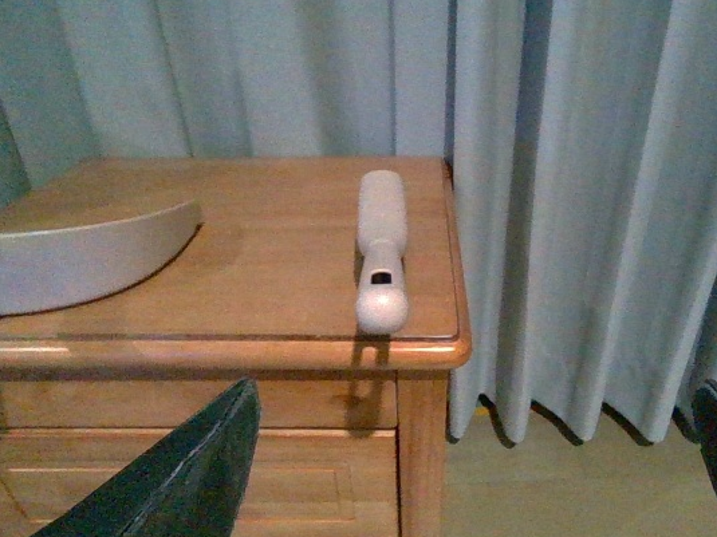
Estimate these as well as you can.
To grasp the brush handle seen at <379, 248>, the jaws have to slide left.
The axial distance from the jaws to the brush handle seen at <379, 248> is 0.222 m.
